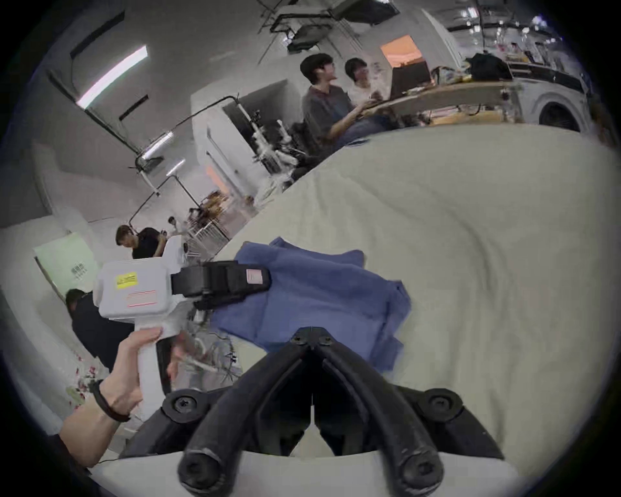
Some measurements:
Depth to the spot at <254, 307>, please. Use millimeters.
245
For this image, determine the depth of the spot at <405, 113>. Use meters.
0.910
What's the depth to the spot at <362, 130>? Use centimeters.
100.0
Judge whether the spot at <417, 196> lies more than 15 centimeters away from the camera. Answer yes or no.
yes
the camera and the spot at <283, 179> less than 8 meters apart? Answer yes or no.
yes
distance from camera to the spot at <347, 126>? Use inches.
42.5
